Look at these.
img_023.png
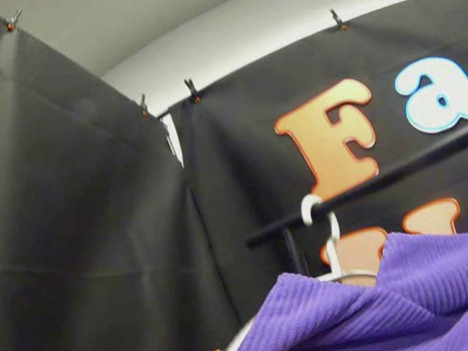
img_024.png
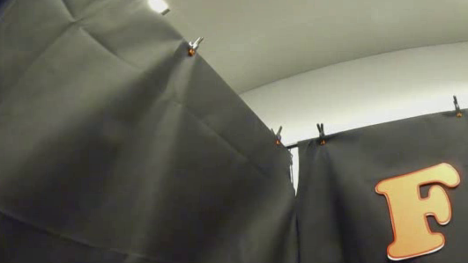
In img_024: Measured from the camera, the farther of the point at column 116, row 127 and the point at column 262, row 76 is the point at column 262, row 76.
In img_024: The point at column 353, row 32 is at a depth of 2.389 m.
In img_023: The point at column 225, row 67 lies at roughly 2.040 m from the camera.
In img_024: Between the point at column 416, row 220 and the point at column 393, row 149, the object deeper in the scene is the point at column 393, row 149.
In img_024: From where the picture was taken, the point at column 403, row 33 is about 2.250 m away.
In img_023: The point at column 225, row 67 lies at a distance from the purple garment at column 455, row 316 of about 2.134 m.
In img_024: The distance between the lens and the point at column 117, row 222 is 0.435 m.
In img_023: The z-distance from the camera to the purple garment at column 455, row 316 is 0.109 m.
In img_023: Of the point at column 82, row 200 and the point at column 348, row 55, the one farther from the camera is the point at column 348, row 55.
